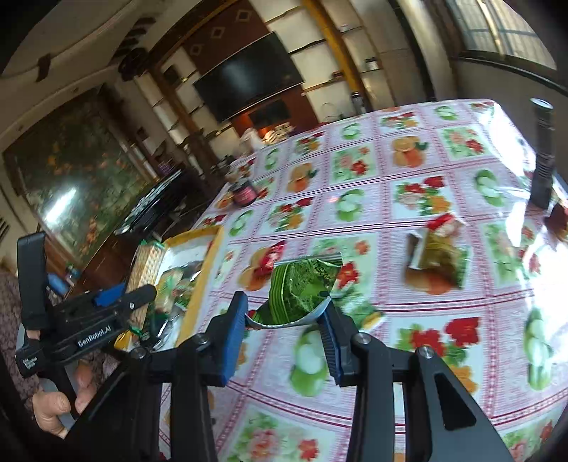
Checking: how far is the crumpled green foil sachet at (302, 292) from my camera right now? Roughly 11.3 cm from the viewpoint.
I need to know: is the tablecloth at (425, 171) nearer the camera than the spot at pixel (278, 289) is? No
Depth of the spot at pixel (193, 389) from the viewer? 5.1 cm, roughly.
